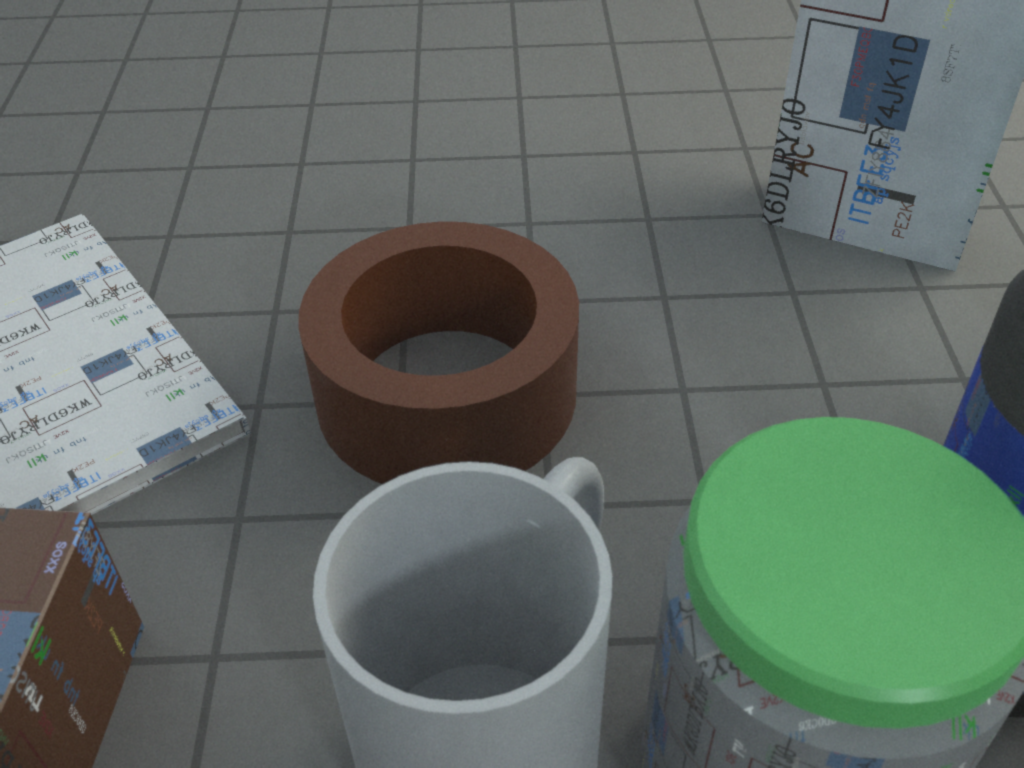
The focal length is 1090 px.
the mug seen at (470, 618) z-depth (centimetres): 34.2
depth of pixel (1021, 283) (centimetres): 28.4
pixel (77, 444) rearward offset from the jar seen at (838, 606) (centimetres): 18.6
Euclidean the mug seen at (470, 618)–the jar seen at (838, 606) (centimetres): 13.5
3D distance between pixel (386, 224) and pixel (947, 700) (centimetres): 37.7
